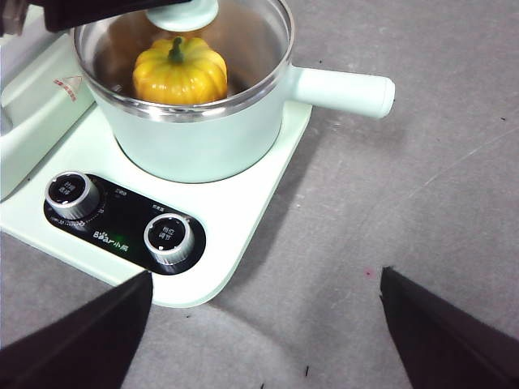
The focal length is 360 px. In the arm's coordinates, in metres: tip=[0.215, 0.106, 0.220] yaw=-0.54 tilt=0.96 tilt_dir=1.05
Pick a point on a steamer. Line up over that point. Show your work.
Steamer: pixel (203, 138)
Spot straight below the gripper: (271, 371)
Error right in the picture ≈ -0.047 m
Error up in the picture ≈ 0.131 m
Picture right, in the arm's axes = (cos(yaw), sin(yaw)) = (cos(-0.54), sin(-0.54)) = (0.858, -0.514)
Picture up, in the arm's axes = (-sin(yaw), cos(yaw)) = (0.514, 0.858)
Move = error right × picture right + error up × picture up = -0.047 × (0.858, -0.514) + 0.131 × (0.514, 0.858) = (0.027, 0.137) m
New position = tip + move = (0.215, 0.106) + (0.027, 0.137) = (0.242, 0.243) m
Length of the move = √(0.027² + 0.137²) = 0.140 m
Lined up before moving (within 0.02 m)? 0.140 ≥ 0.02, so no
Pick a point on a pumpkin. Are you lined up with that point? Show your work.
Pumpkin: pixel (179, 71)
Spot straight below the gripper: (271, 371)
Error right in the picture ≈ -0.075 m
Error up in the picture ≈ 0.206 m
Picture right, in the arm's axes = (cos(yaw), sin(yaw)) = (cos(-0.54), sin(-0.54)) = (0.858, -0.514)
Picture up, in the arm's axes = (-sin(yaw), cos(yaw)) = (0.514, 0.858)
Move = error right × picture right + error up × picture up = -0.075 × (0.858, -0.514) + 0.206 × (0.514, 0.858) = (0.042, 0.215) m
New position = tip + move = (0.215, 0.106) + (0.042, 0.215) = (0.257, 0.321) m
Length of the move = √(0.042² + 0.215²) = 0.219 m
Lined up (within 0.02 m)? 0.219 ≥ 0.02, so no
